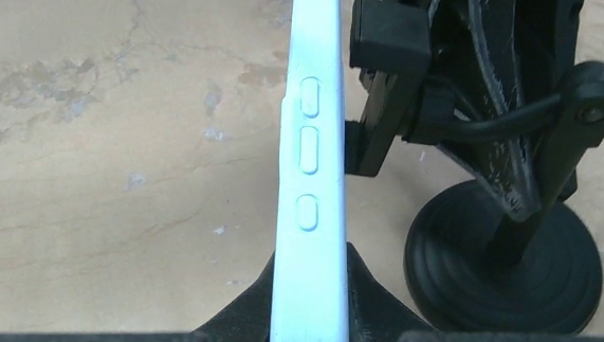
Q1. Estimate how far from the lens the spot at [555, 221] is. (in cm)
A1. 27.1 cm

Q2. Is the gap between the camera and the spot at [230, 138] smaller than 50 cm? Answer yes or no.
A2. yes

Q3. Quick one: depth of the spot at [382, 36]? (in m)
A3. 0.149 m

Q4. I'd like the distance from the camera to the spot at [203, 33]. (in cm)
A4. 44.3 cm

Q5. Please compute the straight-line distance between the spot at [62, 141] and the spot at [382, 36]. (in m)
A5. 0.328 m

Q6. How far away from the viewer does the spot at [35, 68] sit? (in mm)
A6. 450 mm

